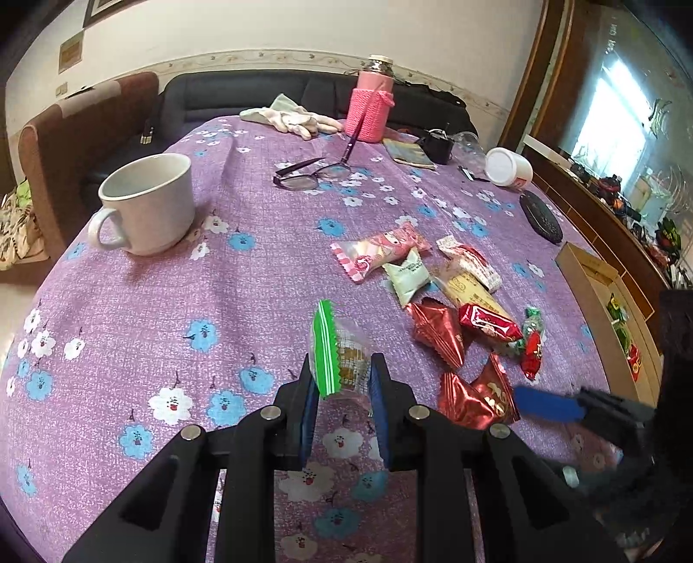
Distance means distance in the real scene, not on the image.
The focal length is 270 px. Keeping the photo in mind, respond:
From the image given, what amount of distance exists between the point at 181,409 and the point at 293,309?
99 millimetres

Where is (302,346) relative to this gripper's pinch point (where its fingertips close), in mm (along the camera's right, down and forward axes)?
(-26, -1, 31)

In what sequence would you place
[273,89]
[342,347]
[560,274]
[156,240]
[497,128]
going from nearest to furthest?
[342,347]
[156,240]
[560,274]
[273,89]
[497,128]

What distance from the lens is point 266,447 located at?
0.065m

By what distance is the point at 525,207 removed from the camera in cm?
40.9

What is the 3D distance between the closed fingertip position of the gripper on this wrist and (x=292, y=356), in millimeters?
40

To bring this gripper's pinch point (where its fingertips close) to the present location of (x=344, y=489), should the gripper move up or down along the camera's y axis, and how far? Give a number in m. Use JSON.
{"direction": "down", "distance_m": 0.066}

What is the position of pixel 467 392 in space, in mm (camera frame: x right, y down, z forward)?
(73, 60, 138)

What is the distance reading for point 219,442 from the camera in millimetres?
66

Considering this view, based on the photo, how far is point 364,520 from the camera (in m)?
0.097

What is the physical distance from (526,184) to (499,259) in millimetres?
375

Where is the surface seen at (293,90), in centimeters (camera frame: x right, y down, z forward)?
(-26.0, -102.1, 105.0)

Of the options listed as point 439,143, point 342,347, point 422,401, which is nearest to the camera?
point 342,347

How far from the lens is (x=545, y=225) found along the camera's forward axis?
0.346 metres

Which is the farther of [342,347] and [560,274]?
[560,274]

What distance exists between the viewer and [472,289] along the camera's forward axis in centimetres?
21.6

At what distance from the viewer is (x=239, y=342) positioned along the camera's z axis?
153 millimetres

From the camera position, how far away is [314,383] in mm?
94

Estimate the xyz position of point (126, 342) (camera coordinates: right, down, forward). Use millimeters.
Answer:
(-144, 34, 130)

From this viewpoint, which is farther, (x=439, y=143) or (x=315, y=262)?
(x=439, y=143)

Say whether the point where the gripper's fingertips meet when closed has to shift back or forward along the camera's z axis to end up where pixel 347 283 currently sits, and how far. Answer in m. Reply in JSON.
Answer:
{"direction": "forward", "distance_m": 0.074}

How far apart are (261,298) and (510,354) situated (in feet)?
0.660

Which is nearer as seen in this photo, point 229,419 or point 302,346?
point 229,419

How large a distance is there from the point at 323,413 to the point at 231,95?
149.7 cm

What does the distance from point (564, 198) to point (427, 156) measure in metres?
0.950

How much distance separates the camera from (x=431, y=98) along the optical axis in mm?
1167

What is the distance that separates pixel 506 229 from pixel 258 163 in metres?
0.368
